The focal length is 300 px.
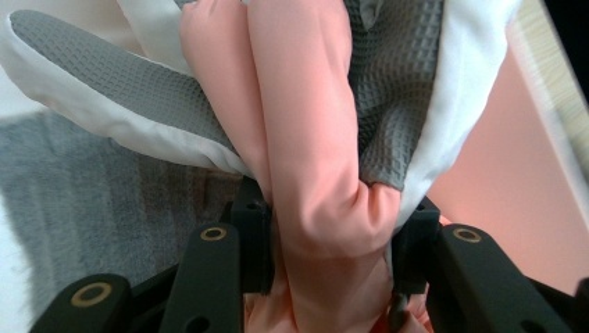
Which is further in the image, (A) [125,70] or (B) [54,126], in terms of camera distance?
(B) [54,126]

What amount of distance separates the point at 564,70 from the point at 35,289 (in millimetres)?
668

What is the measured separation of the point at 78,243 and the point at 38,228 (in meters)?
0.018

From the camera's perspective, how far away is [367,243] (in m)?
0.070

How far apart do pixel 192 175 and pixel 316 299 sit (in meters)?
0.124

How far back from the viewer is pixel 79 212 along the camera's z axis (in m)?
0.153

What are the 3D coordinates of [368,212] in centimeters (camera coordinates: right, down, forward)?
(1.7, 1.1, 7.0)

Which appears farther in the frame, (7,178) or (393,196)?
(7,178)

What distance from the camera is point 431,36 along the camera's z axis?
2.69 inches

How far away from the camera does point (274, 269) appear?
0.272 ft

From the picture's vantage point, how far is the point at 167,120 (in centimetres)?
8.4

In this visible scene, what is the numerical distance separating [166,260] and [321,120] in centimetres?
14.0

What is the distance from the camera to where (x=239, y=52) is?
2.96 inches

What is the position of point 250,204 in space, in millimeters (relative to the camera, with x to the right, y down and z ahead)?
(-11, 10, 79)

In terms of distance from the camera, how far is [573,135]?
43.3cm

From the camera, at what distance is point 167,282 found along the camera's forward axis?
2.67 inches

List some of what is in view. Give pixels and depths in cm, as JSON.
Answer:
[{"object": "pink cloth", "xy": [313, 172], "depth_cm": 6.9}]

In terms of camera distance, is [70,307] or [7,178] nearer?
[70,307]
